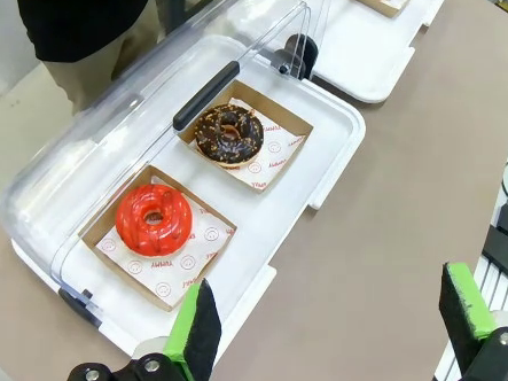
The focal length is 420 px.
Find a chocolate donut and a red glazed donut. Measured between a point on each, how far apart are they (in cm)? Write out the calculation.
Chocolate donut: at (228, 132), depth ≈ 55.2 cm
Red glazed donut: at (155, 212), depth ≈ 47.7 cm
Offset across the image ≈ 12.7 cm
Depth offset = 55.2 - 47.7 = 7.5 cm
Straight-line distance = √(offset across the image² + depth offset²) = √(12.7² + 7.5²) = 14.7 cm
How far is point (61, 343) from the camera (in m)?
0.41
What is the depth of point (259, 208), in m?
0.53
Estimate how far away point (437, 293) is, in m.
0.52
